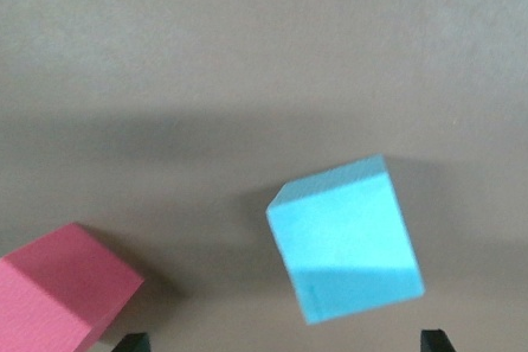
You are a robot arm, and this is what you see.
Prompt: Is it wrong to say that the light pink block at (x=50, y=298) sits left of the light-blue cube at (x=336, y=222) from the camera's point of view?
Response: no

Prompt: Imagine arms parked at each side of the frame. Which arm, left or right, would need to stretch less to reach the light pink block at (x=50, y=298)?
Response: left

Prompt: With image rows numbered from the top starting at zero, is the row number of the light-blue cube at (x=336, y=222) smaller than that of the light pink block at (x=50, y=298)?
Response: yes

